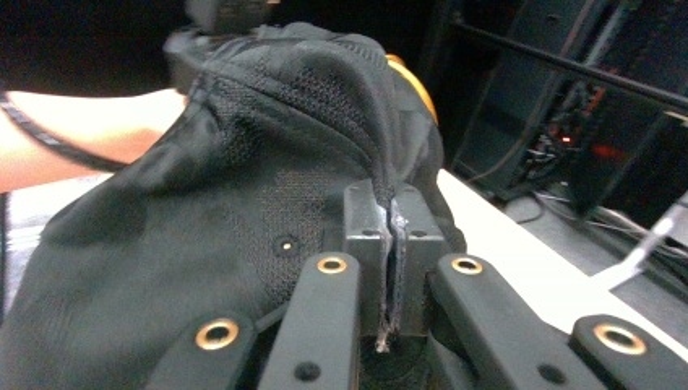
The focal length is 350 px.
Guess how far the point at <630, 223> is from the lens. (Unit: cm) 186.8 centimeters
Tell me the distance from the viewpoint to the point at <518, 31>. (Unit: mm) 1442 millimeters
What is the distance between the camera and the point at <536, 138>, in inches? 64.8 inches
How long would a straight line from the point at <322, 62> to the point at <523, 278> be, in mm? 514 millimeters
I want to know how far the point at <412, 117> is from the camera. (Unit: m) 0.158 meters
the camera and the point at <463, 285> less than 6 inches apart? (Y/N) Y
